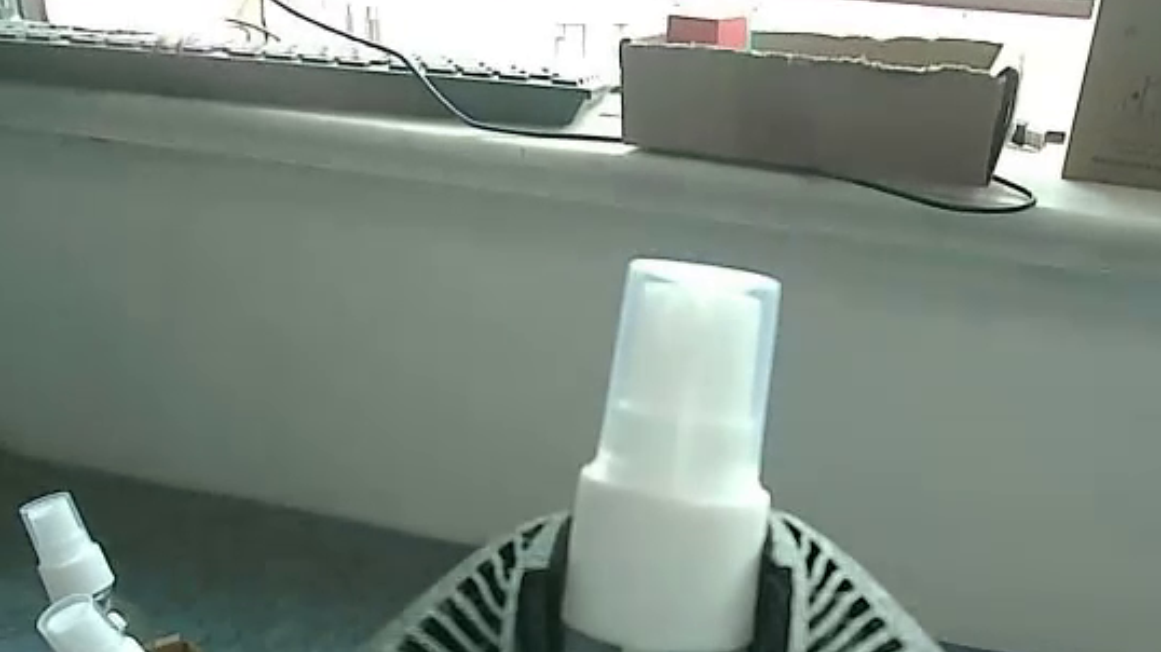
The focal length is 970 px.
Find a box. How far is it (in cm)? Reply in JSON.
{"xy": [888, 113], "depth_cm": 42.0}
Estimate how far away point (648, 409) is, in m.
0.12
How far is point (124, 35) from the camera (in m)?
0.56
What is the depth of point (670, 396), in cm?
11.8
